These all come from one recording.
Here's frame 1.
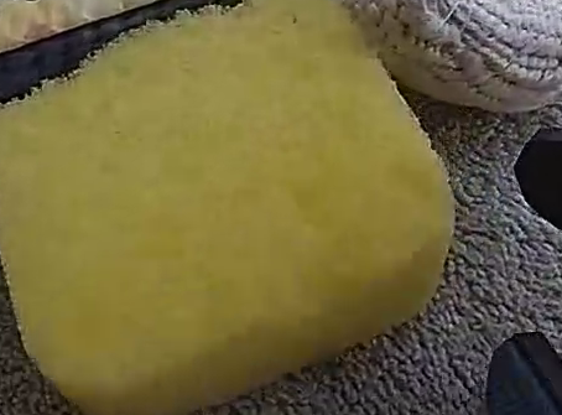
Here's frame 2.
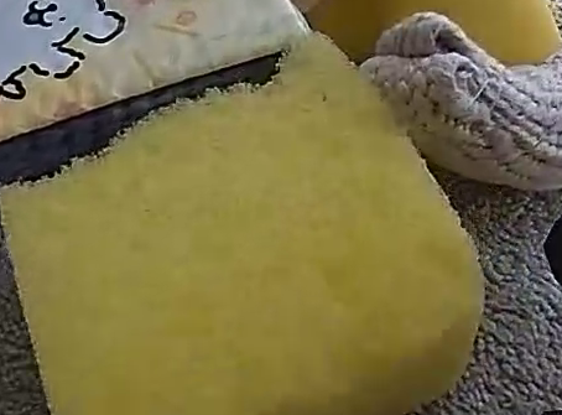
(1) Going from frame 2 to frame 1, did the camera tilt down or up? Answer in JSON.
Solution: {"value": "down"}
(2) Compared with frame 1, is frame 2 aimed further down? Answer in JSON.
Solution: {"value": "no"}
